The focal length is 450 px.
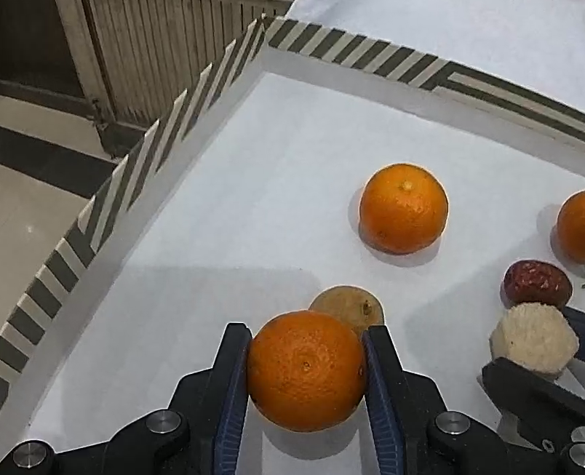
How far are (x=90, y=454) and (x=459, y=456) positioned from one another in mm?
70

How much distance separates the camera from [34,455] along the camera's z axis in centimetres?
6.6

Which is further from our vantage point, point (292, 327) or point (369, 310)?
point (369, 310)

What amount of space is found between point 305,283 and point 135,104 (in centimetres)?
108.0

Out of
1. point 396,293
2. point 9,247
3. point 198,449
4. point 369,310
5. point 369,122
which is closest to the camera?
point 198,449

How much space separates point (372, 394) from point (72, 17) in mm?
1104

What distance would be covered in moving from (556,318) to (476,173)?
0.086m

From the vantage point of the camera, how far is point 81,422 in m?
0.131

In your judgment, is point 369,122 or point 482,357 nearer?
point 482,357

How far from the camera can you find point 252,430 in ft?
0.442

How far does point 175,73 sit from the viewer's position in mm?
956

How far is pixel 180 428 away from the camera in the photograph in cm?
7.8

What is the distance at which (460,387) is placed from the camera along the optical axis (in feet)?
0.470

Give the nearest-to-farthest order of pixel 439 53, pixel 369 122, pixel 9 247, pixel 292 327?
pixel 292 327
pixel 369 122
pixel 439 53
pixel 9 247

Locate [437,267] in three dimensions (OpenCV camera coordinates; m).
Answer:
(0.057, 0.012, 0.170)

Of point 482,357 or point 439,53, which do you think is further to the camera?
point 439,53

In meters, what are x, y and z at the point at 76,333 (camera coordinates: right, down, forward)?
(-0.078, 0.035, 0.146)

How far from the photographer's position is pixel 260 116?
0.708ft

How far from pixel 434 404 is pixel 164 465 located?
56mm

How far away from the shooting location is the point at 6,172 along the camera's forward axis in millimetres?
1249

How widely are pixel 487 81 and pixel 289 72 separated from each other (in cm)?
10.4

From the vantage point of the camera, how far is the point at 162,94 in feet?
3.369

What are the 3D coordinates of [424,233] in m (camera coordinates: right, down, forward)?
(0.048, -0.001, 0.159)
